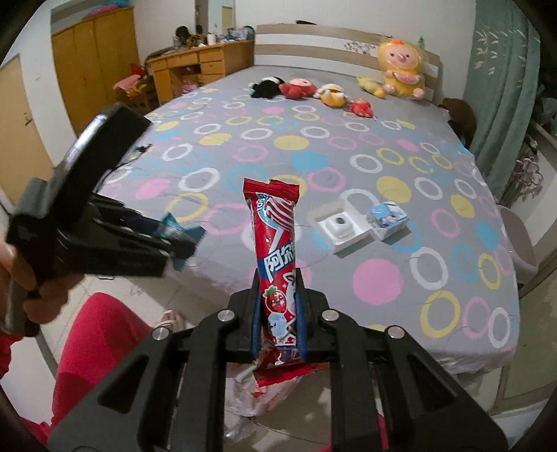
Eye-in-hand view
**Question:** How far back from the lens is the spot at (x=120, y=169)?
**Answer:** 23.6 inches

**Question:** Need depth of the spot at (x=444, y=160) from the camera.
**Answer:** 26.1 inches

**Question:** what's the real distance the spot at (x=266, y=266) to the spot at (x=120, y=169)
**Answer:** 30.7 inches

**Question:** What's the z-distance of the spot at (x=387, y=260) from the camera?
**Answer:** 15.1 inches

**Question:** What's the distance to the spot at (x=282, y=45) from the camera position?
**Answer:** 60.9 inches

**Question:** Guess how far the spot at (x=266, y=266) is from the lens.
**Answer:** 4.0 inches

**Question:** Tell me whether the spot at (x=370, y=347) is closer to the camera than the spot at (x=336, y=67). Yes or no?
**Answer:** yes

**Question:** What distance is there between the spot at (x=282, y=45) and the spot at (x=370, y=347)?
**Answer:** 91.0 inches

